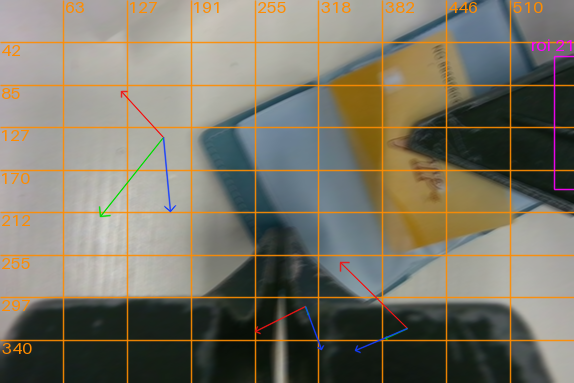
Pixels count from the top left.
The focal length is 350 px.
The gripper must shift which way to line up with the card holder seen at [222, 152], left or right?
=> Left
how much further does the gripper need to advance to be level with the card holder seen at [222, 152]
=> About 0.028 metres
